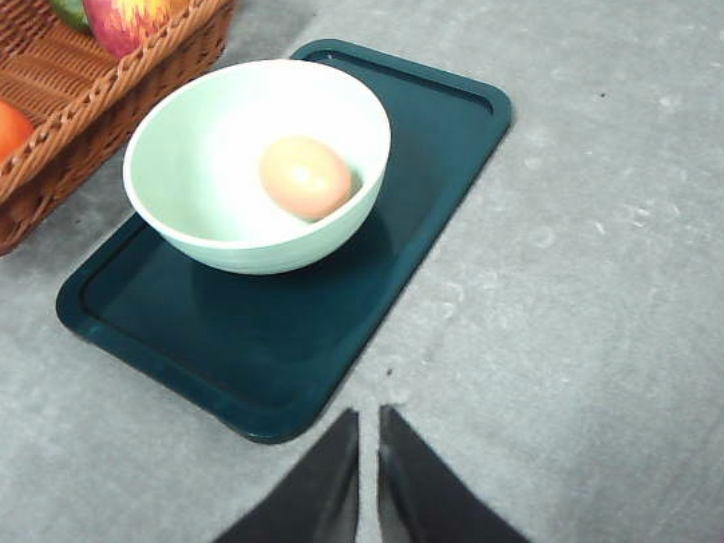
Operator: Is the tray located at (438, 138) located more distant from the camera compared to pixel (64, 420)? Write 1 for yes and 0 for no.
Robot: 1
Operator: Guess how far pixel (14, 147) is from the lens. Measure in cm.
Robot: 33.8 centimeters
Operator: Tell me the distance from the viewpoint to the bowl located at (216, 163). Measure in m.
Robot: 0.352 meters
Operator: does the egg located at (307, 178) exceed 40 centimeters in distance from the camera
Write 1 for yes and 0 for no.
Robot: 0
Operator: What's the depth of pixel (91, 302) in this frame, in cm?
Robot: 33.2 centimeters
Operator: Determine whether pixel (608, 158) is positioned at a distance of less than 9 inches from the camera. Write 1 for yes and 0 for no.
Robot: 0
